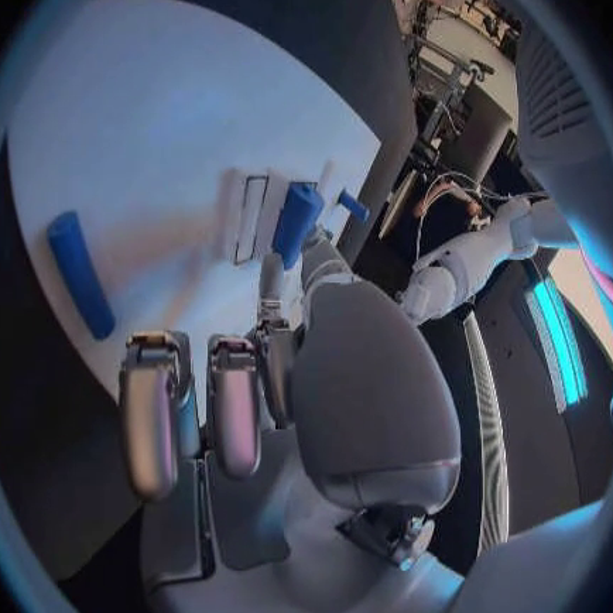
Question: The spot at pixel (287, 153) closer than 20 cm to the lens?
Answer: Yes.

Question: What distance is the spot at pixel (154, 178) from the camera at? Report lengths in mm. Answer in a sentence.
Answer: From the viewpoint of this photo, the spot at pixel (154, 178) is 63 mm away.

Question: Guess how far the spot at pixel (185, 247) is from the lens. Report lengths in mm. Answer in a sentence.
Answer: The distance from the camera to the spot at pixel (185, 247) is 99 mm.

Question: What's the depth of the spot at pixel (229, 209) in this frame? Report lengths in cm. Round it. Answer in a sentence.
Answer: The range from the camera to the spot at pixel (229, 209) is 11 cm.

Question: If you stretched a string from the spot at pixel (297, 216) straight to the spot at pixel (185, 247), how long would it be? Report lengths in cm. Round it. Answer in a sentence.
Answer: In the real scene, the spot at pixel (297, 216) and the spot at pixel (185, 247) are separated by 8 cm, point to point.

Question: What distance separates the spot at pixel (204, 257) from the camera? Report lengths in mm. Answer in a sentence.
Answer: The spot at pixel (204, 257) is at a depth of 116 mm.

